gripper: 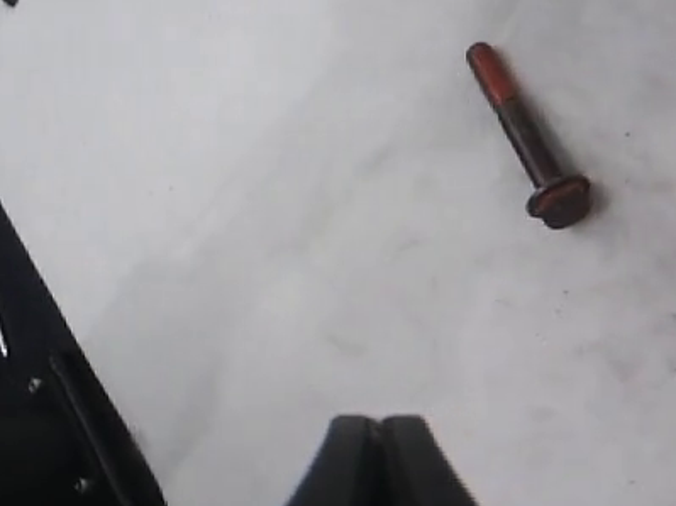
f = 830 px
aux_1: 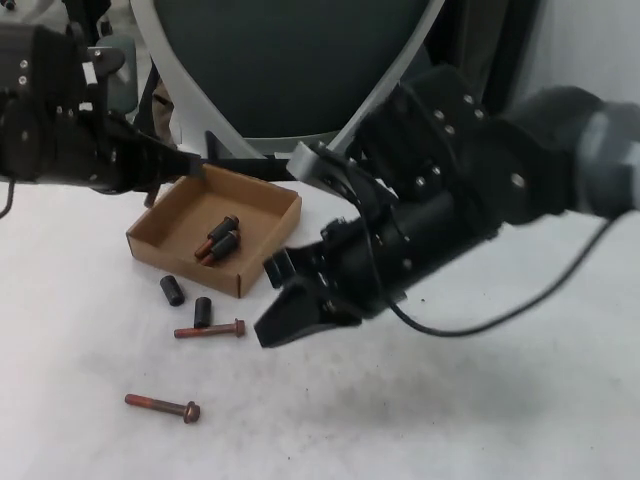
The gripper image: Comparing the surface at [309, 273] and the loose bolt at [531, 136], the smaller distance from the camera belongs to the loose bolt at [531, 136].
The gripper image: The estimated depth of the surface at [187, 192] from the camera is 402 millimeters.
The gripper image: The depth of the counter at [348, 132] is 327 millimeters.
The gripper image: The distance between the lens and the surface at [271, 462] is 346 millimeters.
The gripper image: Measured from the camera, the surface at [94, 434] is 432 millimeters away.
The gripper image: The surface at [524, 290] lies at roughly 265 millimeters from the camera.
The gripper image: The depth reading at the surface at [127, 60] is 448 millimeters.
